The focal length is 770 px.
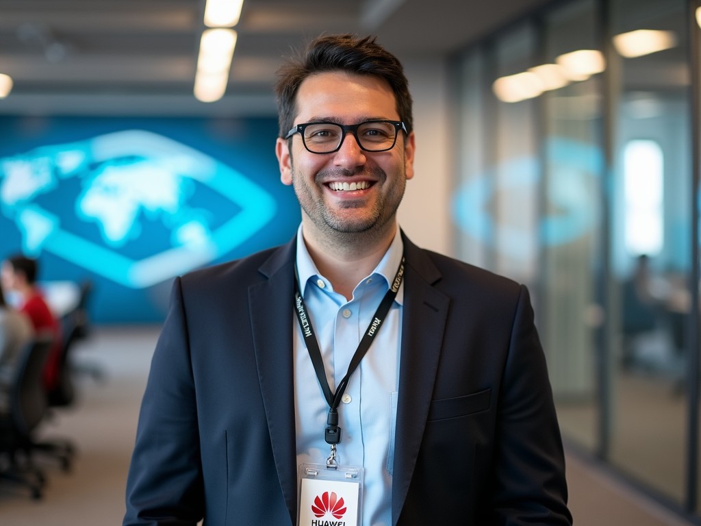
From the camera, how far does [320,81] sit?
61.6 inches

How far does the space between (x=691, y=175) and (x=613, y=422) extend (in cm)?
176

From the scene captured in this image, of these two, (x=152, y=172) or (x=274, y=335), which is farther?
(x=152, y=172)

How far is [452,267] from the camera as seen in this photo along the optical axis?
5.41ft

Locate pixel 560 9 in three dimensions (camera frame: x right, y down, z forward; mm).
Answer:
(1479, -1783, 5406)

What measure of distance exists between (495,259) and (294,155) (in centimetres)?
533

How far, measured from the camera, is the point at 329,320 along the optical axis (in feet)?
5.22

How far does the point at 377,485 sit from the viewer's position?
146cm

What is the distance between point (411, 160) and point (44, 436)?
523 cm

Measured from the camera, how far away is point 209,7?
5.18 m

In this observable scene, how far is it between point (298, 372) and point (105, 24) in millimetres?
5919

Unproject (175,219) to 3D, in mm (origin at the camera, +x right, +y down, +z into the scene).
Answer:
(-2882, -716, 12641)

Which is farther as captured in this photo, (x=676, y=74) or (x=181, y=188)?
(x=181, y=188)

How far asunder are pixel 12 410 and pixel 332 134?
12.3ft

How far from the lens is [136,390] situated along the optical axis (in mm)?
7840

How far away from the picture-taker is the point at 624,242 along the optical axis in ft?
15.3

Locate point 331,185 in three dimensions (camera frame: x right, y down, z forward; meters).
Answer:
(-0.04, -0.15, 1.53)

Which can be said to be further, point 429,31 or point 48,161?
point 48,161

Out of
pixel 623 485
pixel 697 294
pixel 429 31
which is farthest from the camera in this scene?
pixel 429 31

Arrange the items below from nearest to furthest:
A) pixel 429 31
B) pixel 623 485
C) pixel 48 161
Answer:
pixel 623 485, pixel 429 31, pixel 48 161

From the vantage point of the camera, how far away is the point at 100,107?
38.9ft

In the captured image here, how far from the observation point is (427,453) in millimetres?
1437

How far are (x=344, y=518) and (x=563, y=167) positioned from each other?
4433mm
